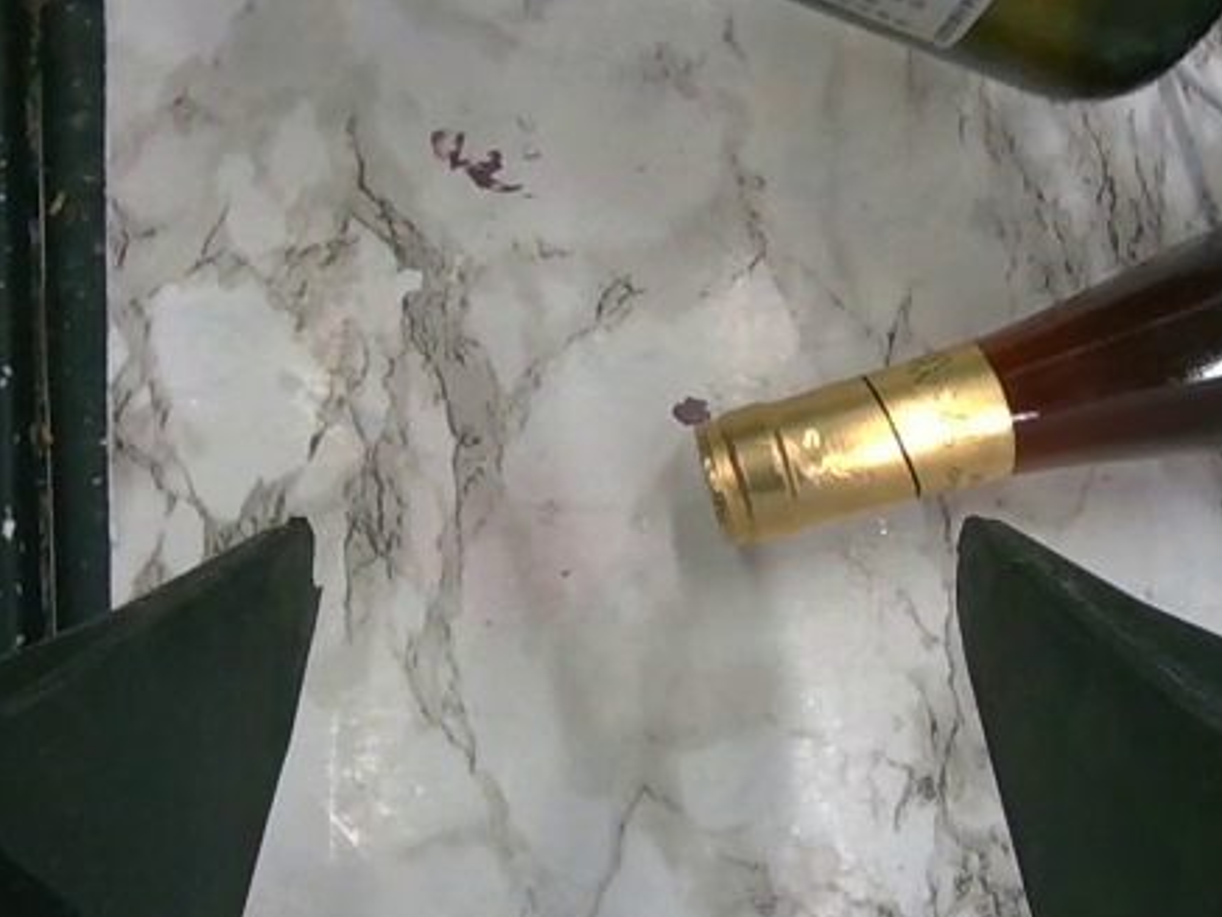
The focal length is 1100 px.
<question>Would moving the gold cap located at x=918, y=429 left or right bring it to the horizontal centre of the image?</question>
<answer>left</answer>
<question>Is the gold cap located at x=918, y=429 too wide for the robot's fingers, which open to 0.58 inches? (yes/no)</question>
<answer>yes</answer>
